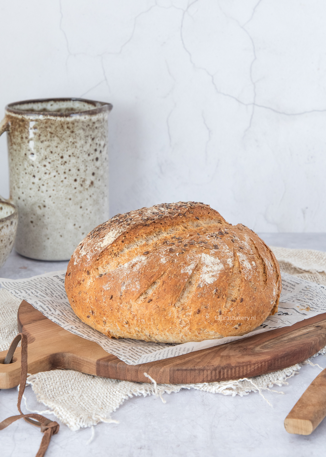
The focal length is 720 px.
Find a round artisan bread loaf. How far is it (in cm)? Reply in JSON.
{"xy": [172, 276], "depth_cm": 65.8}
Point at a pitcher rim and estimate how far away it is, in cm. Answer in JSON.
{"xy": [56, 114], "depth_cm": 88.6}
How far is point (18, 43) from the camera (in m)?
1.01
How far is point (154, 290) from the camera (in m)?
0.66
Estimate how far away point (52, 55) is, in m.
1.02
